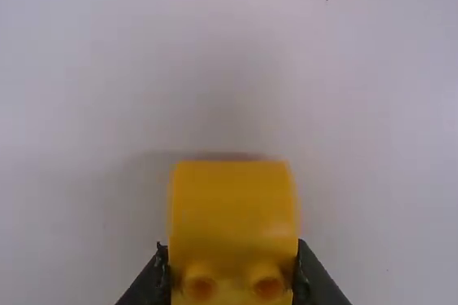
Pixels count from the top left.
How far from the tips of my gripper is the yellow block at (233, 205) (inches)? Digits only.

1.1

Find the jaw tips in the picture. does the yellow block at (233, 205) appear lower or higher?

higher

